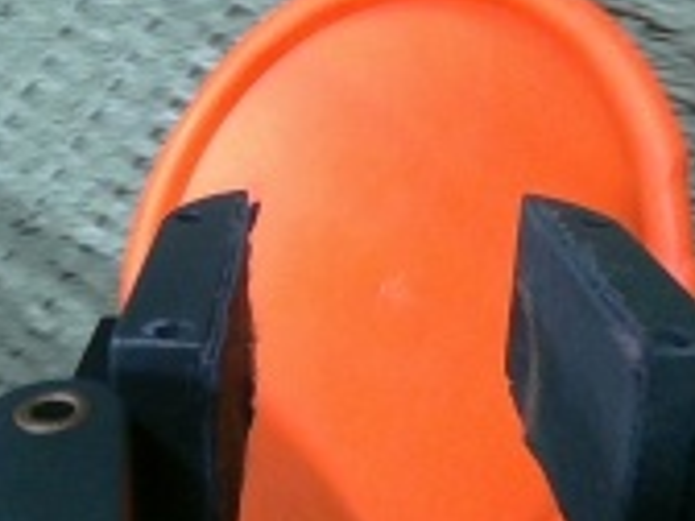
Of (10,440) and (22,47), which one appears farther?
(22,47)

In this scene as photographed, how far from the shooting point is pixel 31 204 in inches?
10.21

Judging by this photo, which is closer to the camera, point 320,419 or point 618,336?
point 618,336

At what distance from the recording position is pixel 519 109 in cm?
17.5

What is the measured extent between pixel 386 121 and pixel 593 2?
79 mm

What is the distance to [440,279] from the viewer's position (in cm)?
17.9

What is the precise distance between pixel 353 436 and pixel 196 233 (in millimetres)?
98

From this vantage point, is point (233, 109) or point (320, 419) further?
point (233, 109)

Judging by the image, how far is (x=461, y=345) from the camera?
17.5 centimetres

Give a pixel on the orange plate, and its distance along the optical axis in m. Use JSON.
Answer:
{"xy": [411, 217], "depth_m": 0.184}

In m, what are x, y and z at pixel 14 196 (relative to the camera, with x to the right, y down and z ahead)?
(-0.099, -0.019, 0.262)

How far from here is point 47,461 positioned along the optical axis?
0.064m

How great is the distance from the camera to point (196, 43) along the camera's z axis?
0.838 feet

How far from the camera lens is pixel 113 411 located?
7.0 cm

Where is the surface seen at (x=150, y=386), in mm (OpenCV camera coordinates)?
(-16, 10, 73)

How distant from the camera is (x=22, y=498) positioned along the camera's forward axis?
0.060m

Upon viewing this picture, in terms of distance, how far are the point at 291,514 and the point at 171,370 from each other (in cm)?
11.8
